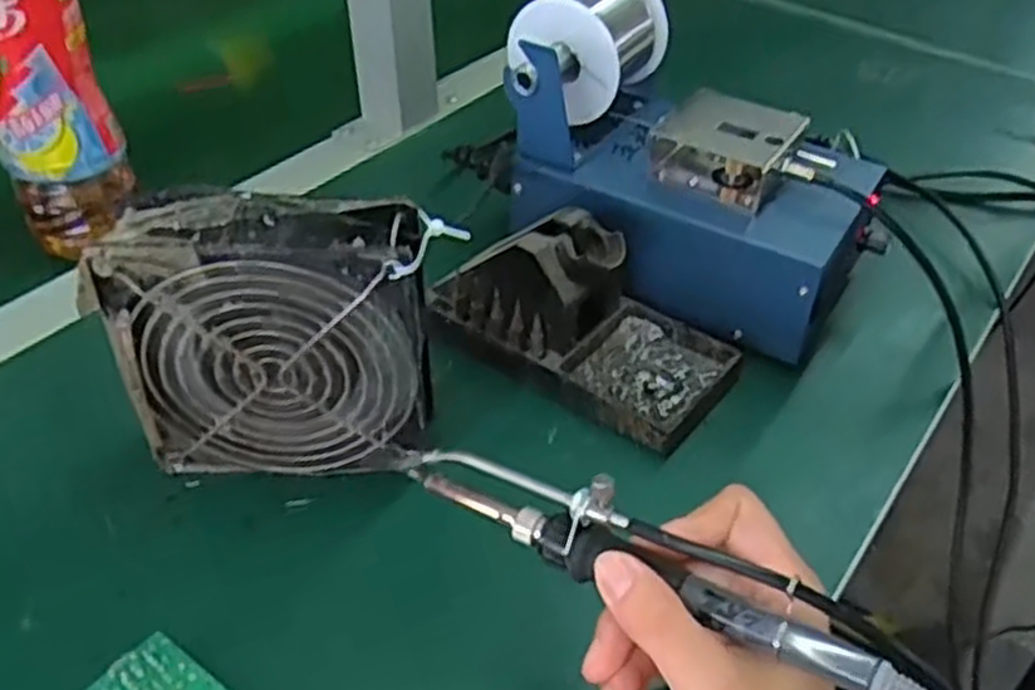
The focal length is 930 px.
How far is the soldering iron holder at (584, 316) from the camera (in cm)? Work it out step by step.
Opposite edges: (483, 250), (716, 405)
Actual span ≈ 14.0 cm
Apparent span = sqrt((716 - 483)^2 + (405 - 250)^2) = 280 px
Distance = focal length * actual span / apparent span = 930 * 14.0 / 280 = 46.5 cm
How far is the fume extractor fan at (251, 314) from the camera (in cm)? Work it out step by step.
Opposite edges: (97, 241), (470, 239)
Actual span ≈ 15.8 cm
Apparent span = sqrt((470 - 97)^2 + (241 - 239)^2) = 373 px
Distance = focal length * actual span / apparent span = 930 * 15.8 / 373 = 39.4 cm
